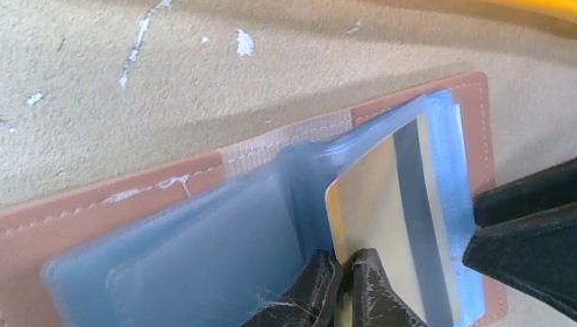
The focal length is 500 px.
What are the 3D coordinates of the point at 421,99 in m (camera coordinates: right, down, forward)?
(0.045, -0.022, 0.165)

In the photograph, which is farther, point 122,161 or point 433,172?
point 433,172

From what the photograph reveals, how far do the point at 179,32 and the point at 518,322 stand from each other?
18.1 cm

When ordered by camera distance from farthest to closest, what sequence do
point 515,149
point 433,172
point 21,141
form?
point 515,149, point 433,172, point 21,141

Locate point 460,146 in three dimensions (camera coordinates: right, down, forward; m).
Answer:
(0.062, -0.006, 0.173)

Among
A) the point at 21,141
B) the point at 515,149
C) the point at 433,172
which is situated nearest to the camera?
the point at 21,141

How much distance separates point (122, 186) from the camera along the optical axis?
0.138m

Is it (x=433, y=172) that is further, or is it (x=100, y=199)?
(x=433, y=172)

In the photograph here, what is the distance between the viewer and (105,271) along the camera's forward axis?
0.136 meters

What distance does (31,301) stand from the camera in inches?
5.23

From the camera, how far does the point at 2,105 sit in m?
0.126

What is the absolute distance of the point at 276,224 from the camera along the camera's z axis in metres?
0.153

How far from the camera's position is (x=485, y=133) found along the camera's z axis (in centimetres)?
18.6

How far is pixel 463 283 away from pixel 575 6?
0.106 meters

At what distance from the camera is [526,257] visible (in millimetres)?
142

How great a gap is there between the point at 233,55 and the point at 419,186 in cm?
7.3

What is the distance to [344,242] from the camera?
0.150 m

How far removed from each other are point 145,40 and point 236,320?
82 millimetres

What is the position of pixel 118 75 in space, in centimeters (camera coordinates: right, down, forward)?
(-4.2, -2.2, 13.5)

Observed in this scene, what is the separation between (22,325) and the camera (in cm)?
13.3

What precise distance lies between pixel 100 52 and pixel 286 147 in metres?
0.055

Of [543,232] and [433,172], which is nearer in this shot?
[543,232]

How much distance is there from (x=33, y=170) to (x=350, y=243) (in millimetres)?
85
